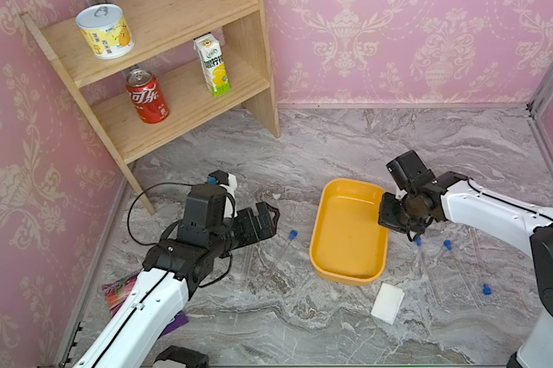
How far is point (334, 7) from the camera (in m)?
1.00
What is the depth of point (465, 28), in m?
1.05
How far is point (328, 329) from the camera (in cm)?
82.9
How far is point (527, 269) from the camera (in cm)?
90.9
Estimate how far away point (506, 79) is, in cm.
119.9
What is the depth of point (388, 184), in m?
1.06
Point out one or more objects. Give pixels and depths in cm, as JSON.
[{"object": "test tube", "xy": [447, 244], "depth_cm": 95.2}, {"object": "white wiping cloth", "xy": [389, 299], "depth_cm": 86.3}, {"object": "red cola can", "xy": [143, 86], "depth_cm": 82.1}, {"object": "wooden two-tier shelf", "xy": [144, 67], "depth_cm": 115.6}, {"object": "green white juice carton", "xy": [208, 48], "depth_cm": 86.7}, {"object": "yellow white tin can", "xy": [105, 27], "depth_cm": 67.2}]
